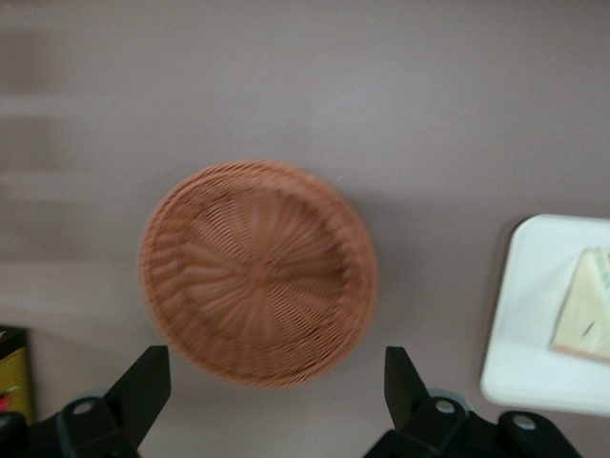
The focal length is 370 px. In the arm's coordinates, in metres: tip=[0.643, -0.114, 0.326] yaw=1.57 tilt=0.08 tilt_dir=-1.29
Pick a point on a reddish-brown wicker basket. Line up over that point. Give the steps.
Reddish-brown wicker basket: at (257, 273)
Where the gripper would land: (315, 229)
Gap right in the picture ≈ -0.077 m
Gap up in the picture ≈ -0.060 m
Picture right, in the arm's axes = (cos(yaw), sin(yaw)) = (cos(1.57), sin(1.57)) = (0.001, 1.000)
Picture up, in the arm's axes = (-sin(yaw), cos(yaw)) = (-1.000, 0.001)
Move = gap right · picture right + gap up · picture up = -0.077 · (0.001, 1.000) + (-0.060) · (-1.000, 0.001) = (0.060, -0.077) m
New position = tip + move = (0.643, -0.114) + (0.060, -0.077) = (0.703, -0.191) m
Distance to move = √(0.060² + (-0.077)²) = 0.098 m
Already lined up (within 0.02 m)? 0.098 ≥ 0.02, so no
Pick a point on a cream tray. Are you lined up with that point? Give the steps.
Cream tray: at (518, 316)
Where the gripper would land: (315, 229)
Gap right in the picture ≈ 0.270 m
Gap up in the picture ≈ -0.119 m
Picture right, in the arm's axes = (cos(yaw), sin(yaw)) = (cos(1.57), sin(1.57)) = (0.001, 1.000)
Picture up, in the arm's axes = (-sin(yaw), cos(yaw)) = (-1.000, 0.001)
Move = gap right · picture right + gap up · picture up = 0.270 · (0.001, 1.000) + (-0.119) · (-1.000, 0.001) = (0.119, 0.270) m
New position = tip + move = (0.643, -0.114) + (0.119, 0.270) = (0.762, 0.156) m
Distance to move = √(0.119² + 0.270²) = 0.295 m
Lined up (within 0.02 m)? 0.295 ≥ 0.02, so no
